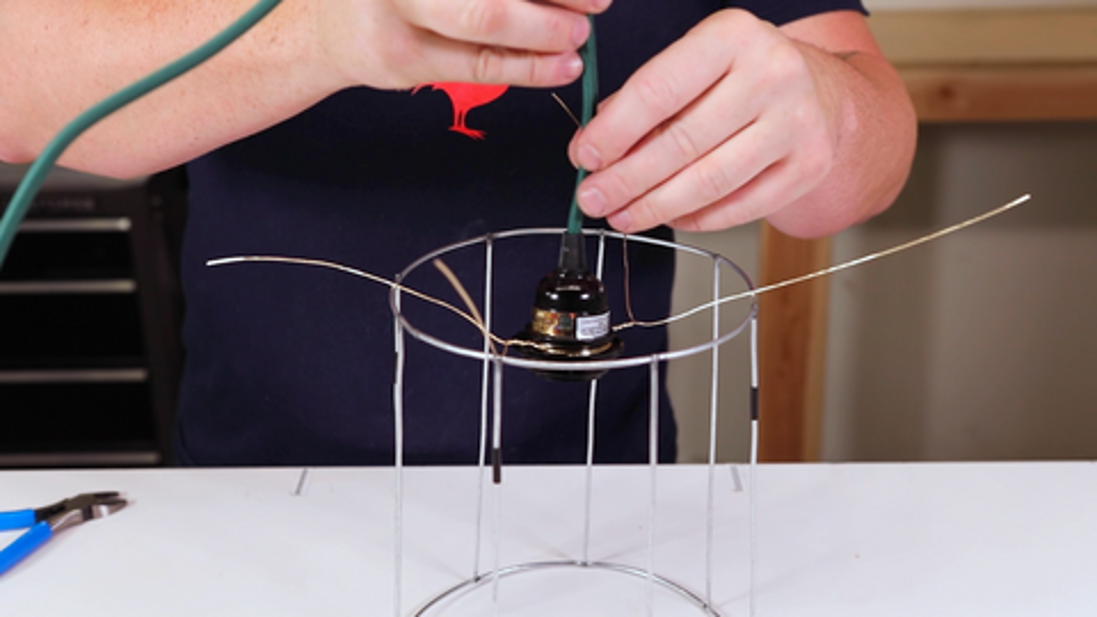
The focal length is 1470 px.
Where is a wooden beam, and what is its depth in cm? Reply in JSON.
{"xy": [791, 348], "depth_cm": 176.1}
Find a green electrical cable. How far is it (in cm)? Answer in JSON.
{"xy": [586, 117], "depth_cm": 77.1}
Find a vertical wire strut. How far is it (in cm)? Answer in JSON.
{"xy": [483, 423], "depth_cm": 85.1}
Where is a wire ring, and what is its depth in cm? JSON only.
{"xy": [563, 366], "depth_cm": 74.2}
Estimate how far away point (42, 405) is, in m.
1.829
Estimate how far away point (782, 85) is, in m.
0.815
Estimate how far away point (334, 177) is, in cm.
108.7
